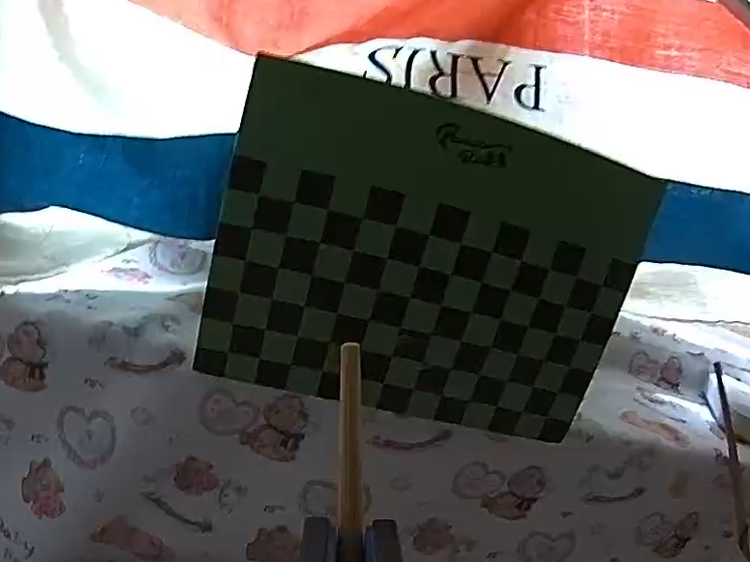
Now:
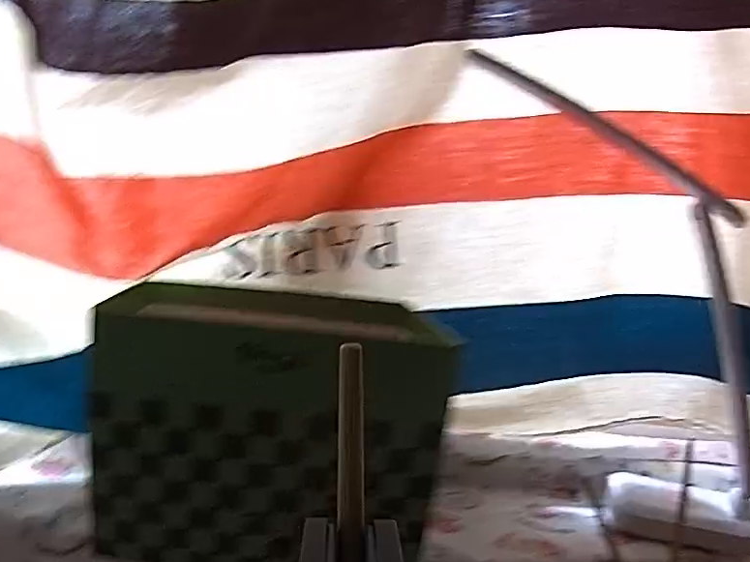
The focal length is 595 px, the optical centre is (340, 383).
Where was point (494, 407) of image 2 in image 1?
hidden
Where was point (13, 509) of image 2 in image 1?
[82, 313]
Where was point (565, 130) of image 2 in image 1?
[723, 19]
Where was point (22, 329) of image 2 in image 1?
[127, 99]
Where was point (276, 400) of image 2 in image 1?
[467, 199]
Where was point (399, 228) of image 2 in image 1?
[546, 74]
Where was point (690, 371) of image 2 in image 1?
out of view
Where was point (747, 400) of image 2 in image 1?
out of view
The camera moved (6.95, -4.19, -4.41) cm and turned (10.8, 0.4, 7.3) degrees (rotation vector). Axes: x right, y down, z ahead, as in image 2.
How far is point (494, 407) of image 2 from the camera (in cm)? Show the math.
Same point in image 1: hidden, so can't triangulate
Estimated depth ≈ 43.6 cm
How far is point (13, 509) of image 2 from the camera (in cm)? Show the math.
Same point in image 1: (82, 313)
Lens distortion: too large to triangulate
Estimated depth ≈ 30.8 cm
